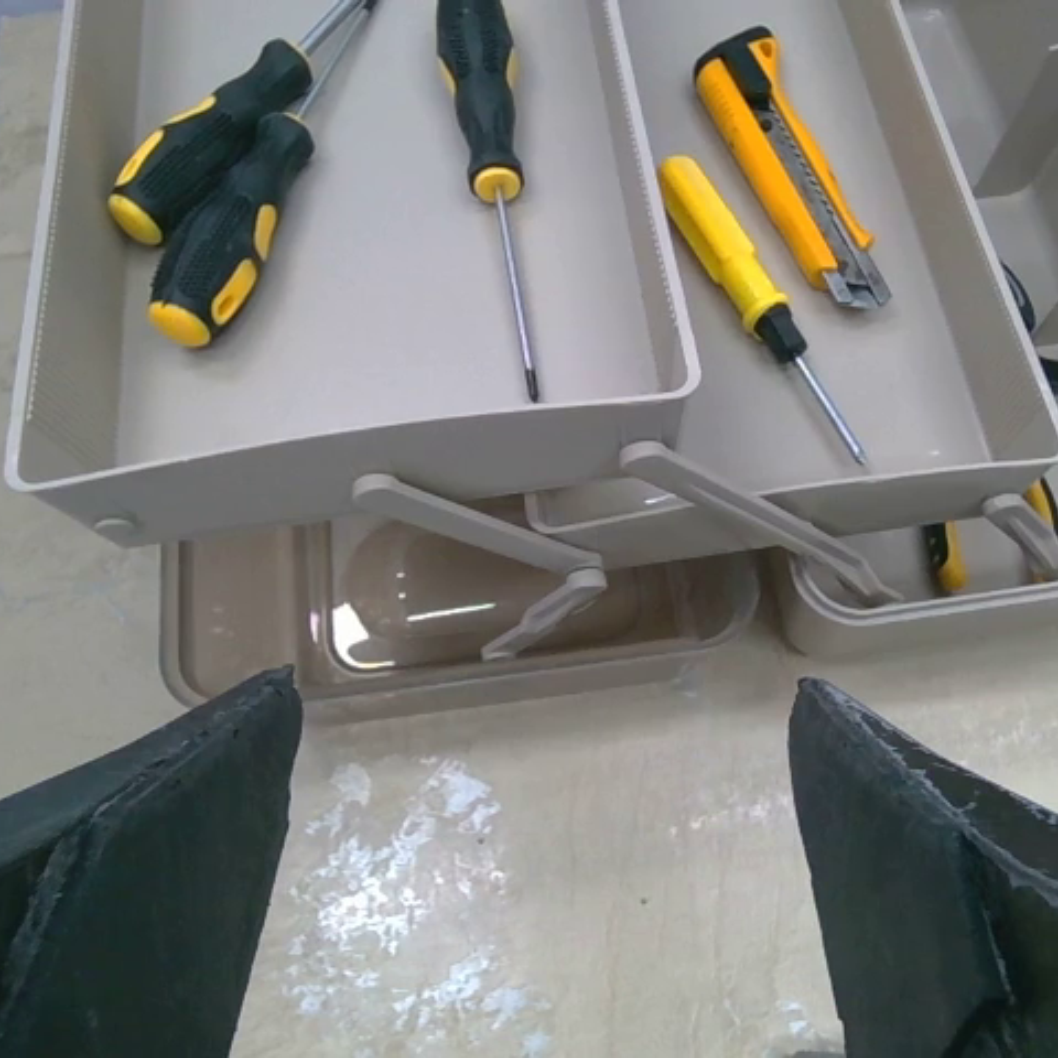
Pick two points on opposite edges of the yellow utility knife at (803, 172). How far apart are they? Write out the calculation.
True size ≈ 3.0 cm
Edge pixels: (758, 195), (828, 161)
Size in the image = √((828 − 758)² + (195 − 161)²) = 78 px
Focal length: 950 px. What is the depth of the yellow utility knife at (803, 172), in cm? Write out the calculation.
Distance = focal length × true size ÷ size in the image = 950 × 3.0 ÷ 78 = 36.5 cm
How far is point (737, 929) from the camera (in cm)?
39.6
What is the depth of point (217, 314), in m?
0.268
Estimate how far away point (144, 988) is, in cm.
9.4
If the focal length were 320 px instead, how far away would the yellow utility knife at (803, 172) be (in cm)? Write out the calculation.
Distance = focal length × true size ÷ size in the image = 320 × 3.0 ÷ 78 = 12.3 cm
